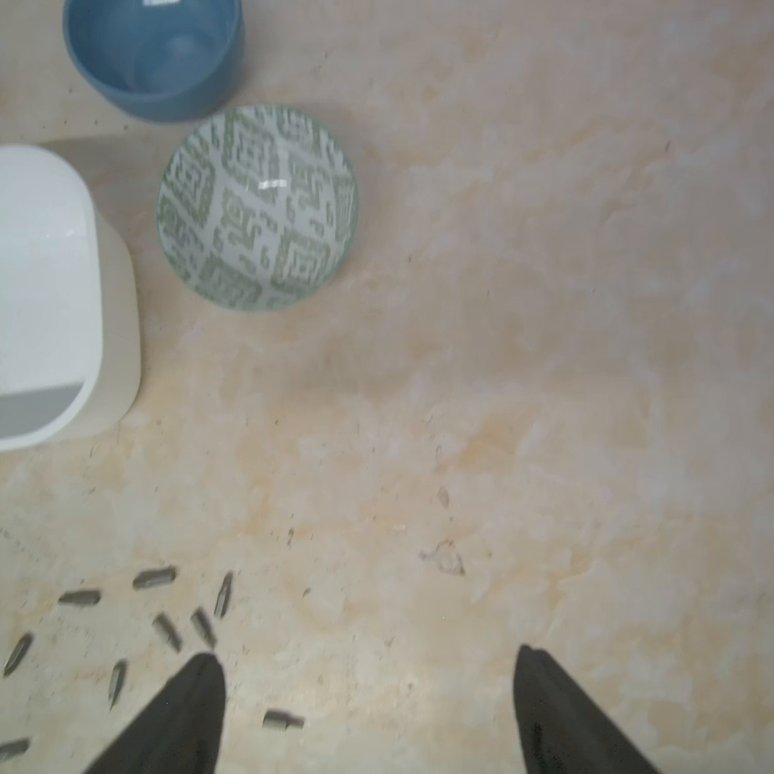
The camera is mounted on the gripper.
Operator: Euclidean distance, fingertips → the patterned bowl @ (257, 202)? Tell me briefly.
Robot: Estimated at 11.1 inches.
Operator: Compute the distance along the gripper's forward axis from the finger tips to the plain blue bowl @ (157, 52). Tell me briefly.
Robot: I'd say 13.1 inches.
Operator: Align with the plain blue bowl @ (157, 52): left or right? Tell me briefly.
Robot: My answer: left.
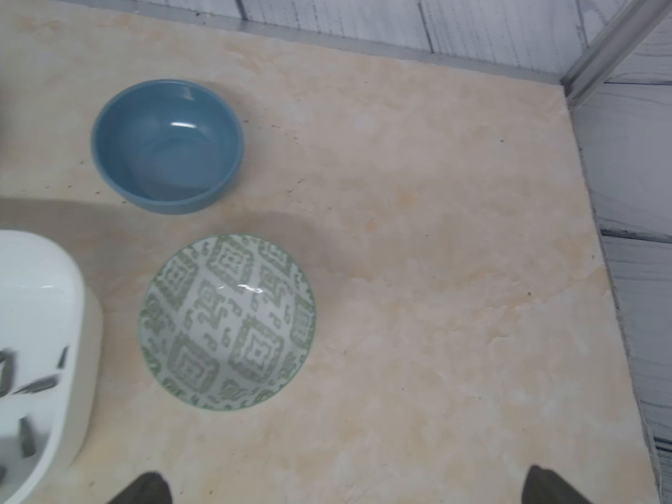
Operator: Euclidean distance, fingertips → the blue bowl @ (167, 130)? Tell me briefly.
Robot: Estimated at 13.7 inches.
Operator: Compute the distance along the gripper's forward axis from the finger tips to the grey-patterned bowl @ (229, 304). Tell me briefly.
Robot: I'd say 7.6 inches.
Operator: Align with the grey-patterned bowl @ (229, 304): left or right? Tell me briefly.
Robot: My answer: left.
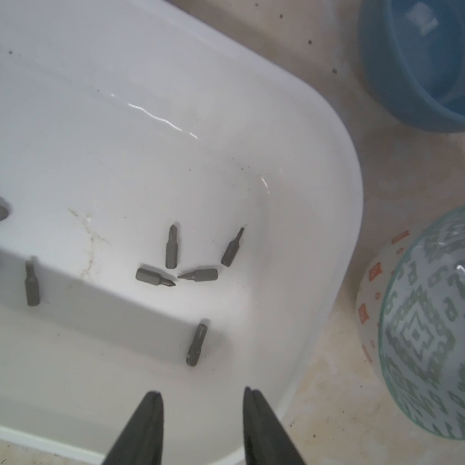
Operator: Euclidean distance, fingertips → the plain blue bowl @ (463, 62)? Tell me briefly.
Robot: Estimated at 9.7 inches.
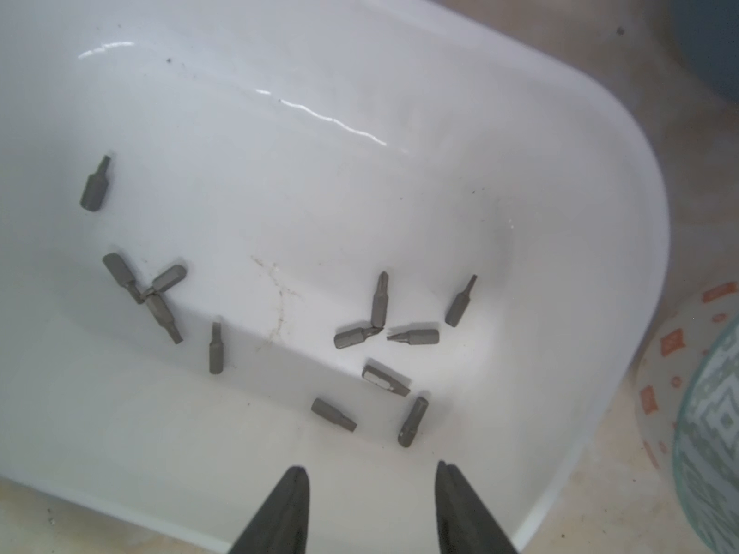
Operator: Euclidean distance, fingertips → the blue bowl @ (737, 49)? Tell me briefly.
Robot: Estimated at 6.6 inches.
